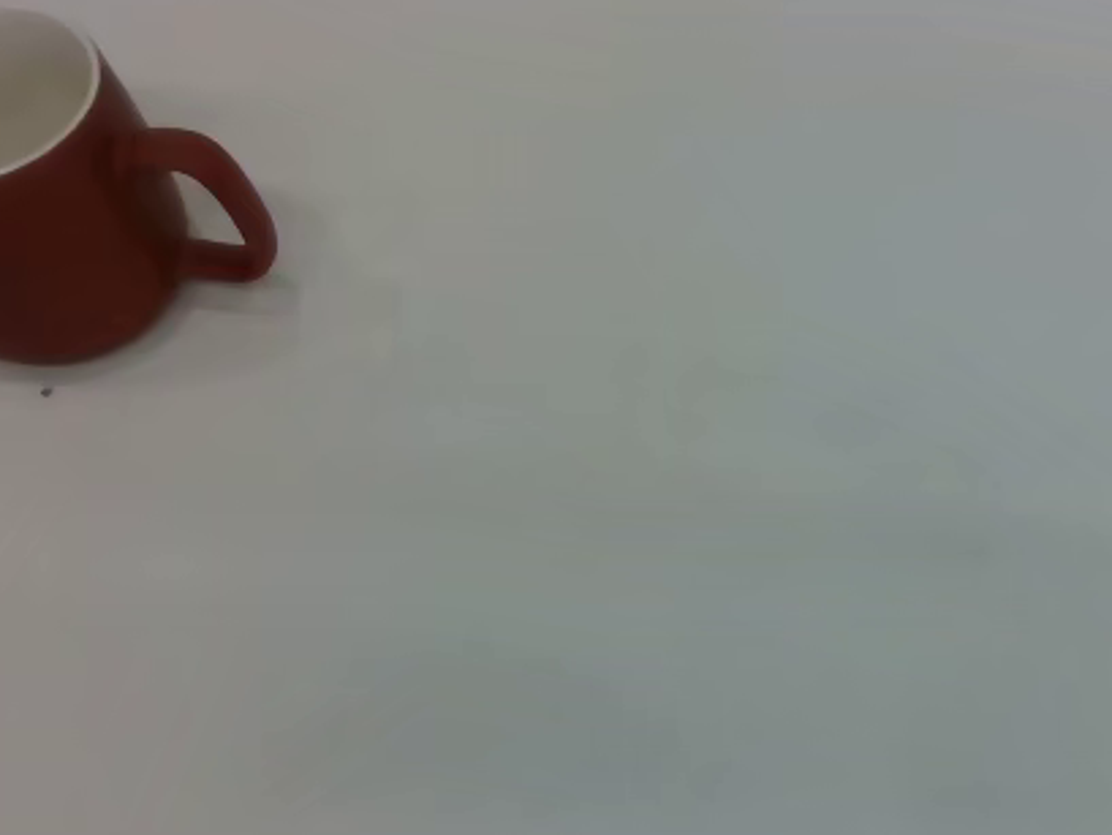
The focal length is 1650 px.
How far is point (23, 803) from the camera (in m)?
0.499
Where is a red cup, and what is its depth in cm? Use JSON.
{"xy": [36, 194], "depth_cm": 50.6}
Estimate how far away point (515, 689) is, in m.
0.519
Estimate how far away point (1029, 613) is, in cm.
53.4
